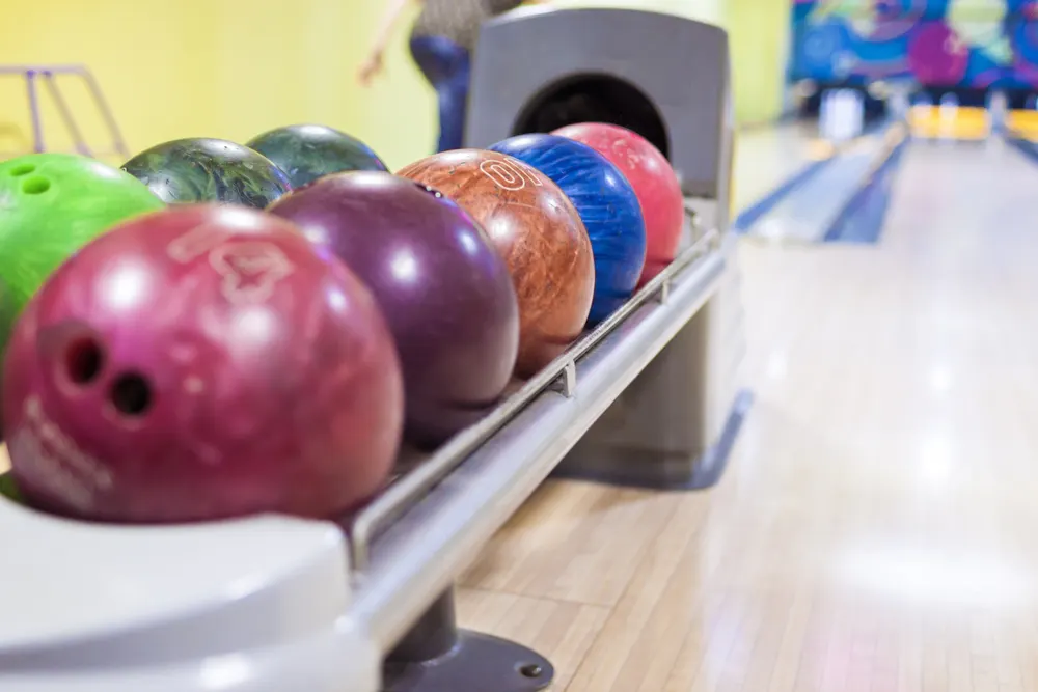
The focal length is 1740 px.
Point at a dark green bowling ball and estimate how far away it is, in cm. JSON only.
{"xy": [208, 172], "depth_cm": 176.3}
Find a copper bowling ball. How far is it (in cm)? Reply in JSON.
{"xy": [524, 243], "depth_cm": 171.4}
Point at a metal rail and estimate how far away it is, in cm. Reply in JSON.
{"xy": [510, 455], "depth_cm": 153.1}
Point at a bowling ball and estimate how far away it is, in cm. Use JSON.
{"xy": [421, 291], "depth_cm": 148.2}
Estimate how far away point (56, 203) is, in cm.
157.5
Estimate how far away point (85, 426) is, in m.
1.280
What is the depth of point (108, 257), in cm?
131.2
